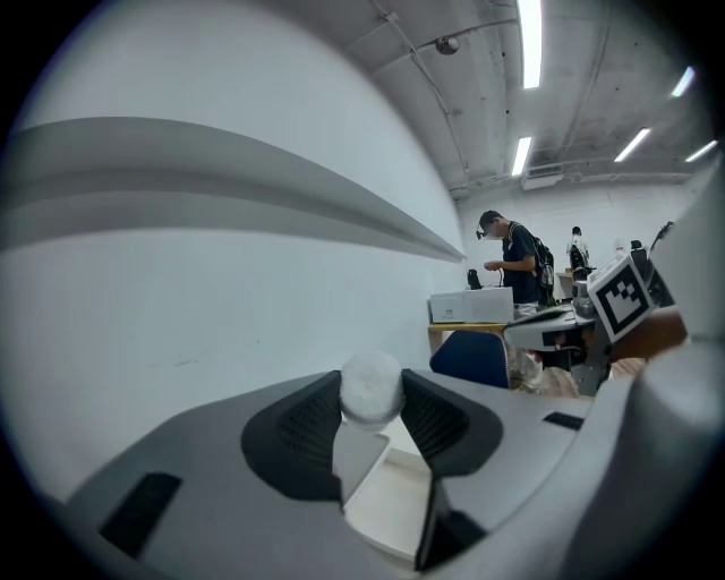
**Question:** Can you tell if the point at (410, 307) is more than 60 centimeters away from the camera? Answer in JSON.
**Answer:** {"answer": true}

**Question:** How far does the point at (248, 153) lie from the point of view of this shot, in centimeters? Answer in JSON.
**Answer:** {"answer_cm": 27.9}

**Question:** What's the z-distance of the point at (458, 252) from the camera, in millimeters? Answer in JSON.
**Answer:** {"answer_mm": 2539}

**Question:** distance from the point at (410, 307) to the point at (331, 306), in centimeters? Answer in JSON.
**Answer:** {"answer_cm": 67.9}

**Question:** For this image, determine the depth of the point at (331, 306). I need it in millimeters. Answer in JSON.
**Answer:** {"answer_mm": 581}

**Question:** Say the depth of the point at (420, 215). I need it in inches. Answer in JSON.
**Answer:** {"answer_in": 40.4}

